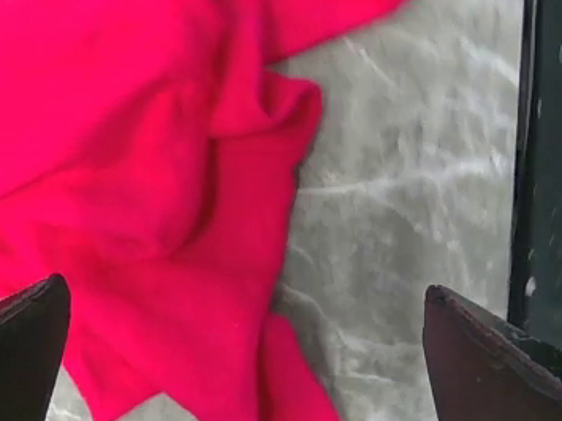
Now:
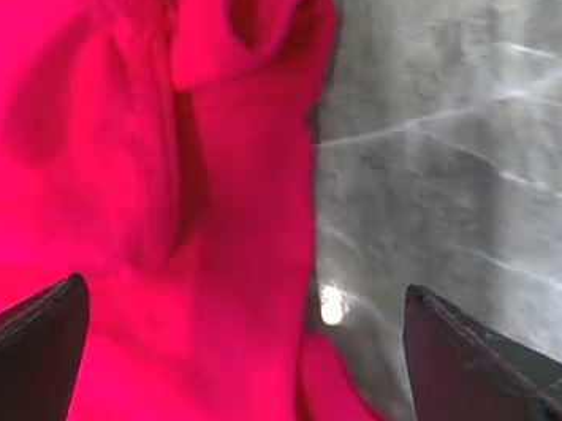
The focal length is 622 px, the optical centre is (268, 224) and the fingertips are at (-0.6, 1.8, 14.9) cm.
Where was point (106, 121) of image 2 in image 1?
[163, 144]
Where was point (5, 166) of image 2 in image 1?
[79, 165]
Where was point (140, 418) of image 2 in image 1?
[135, 364]
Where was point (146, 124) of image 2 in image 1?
[189, 151]
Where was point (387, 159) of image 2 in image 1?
[341, 206]
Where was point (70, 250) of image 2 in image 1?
[115, 226]
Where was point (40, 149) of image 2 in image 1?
[108, 157]
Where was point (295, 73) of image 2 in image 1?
[290, 140]
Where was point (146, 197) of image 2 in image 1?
[180, 199]
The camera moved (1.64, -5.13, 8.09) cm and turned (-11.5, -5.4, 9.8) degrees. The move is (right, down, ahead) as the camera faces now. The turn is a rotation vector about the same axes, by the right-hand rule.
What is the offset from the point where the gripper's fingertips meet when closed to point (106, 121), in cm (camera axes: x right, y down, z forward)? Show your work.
Same point in image 1: (163, 144)
Lens distortion: small
With the camera's turn undone = (163, 144) rotated by (11.5, 5.4, -9.8) degrees = (196, 29)
Parallax in y = 29 - 121 = -92 px
Pixels from centre = 29 - 224 = -195 px
Depth = (focal length * move down - pixels from centre * move ahead) / parallax = (622 * (-5.13) - (-195) * 8.09) / (-92) = (-3190.86 - (-1577.55)) / (-92) = -1613.31 / (-92) = 17.5 cm
Right of the camera = (x - centre x) * depth / focal length = (106 - 268) * 17.5 / 622 = -4.6 cm
Down from the camera = (y - centre y) * depth / focal length = (121 - 224) * 17.5 / 622 = -2.9 cm
Offset = (right, down, depth) - fingertips = (-4.6, -2.9, 17.5) - (-0.6, 1.8, 14.9) = (-4.0, -4.7, 2.6) cm
Would the fingertips close on that exact spot? no
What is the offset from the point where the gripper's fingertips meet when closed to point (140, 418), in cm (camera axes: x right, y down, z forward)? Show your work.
Same point in image 1: (135, 364)
Lens distortion: small
With the camera's turn undone = (135, 364) rotated by (11.5, 5.4, -9.8) degrees = (212, 251)
Parallax in y = 251 - 418 = -167 px
Pixels from centre = 251 - 224 = 27 px
Depth = (focal length * move down - pixels from centre * move ahead) / parallax = (622 * (-5.13) - 27 * 8.09) / (-167) = (-3190.86 - 218.43) / (-167) = -3409.29 / (-167) = 20.4 cm
Right of the camera = (x - centre x) * depth / focal length = (140 - 268) * 20.4 / 622 = -4.2 cm
Down from the camera = (y - centre y) * depth / focal length = (418 - 224) * 20.4 / 622 = 6.4 cm
Offset = (right, down, depth) - fingertips = (-4.2, 6.4, 20.4) - (-0.6, 1.8, 14.9) = (-3.6, 4.6, 5.5) cm
Would the fingertips close on that exact spot? no
